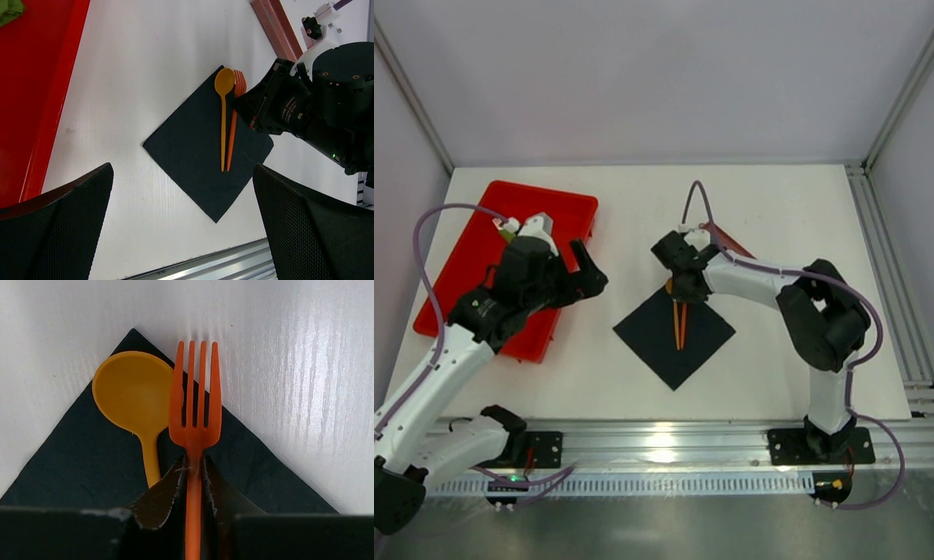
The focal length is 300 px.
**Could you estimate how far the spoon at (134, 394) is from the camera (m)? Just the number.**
0.14

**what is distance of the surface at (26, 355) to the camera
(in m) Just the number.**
0.15

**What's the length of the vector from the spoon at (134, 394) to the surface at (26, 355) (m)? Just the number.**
0.06

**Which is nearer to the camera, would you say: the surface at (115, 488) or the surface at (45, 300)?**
surface at (45, 300)

